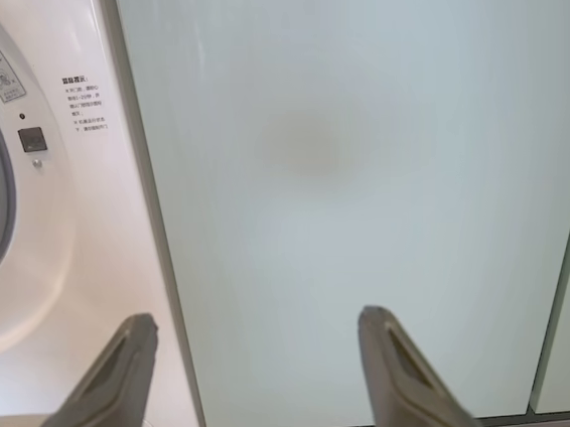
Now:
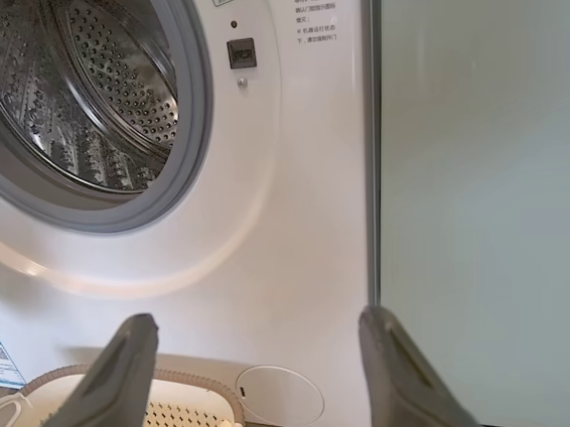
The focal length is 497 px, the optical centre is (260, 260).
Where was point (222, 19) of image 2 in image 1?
[11, 112]
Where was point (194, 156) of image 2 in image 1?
[3, 228]
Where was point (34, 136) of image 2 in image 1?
out of view
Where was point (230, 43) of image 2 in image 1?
[21, 132]
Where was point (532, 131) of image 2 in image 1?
[270, 190]
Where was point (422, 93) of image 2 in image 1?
[183, 166]
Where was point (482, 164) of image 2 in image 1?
[241, 217]
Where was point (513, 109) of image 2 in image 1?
[252, 174]
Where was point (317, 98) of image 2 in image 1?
[101, 173]
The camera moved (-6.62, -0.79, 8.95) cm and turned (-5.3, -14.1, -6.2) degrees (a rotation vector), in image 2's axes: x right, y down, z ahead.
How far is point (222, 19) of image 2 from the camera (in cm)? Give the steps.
Same point in image 1: (11, 112)
Lens distortion: small
Corrected for the turn = (11, 112) rotated by (5.3, 14.1, 6.2) degrees = (162, 56)
Disparity in x = 162 − 222 = -60 px
Pixels from centre = 162 − 260 = -98 px
Depth = (focal length × move right − pixels from centre × move ahead) ÷ disparity = (497 × (-6.62) − (-98) × 8.95) ÷ (-60) = (-3290.14 − (-877.1)) ÷ (-60) = -2413.04 ÷ (-60) = 40.2 cm
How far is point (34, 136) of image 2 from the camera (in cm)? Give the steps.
Same point in image 1: out of view, so can't triangulate
Depth ≈ 60.4 cm
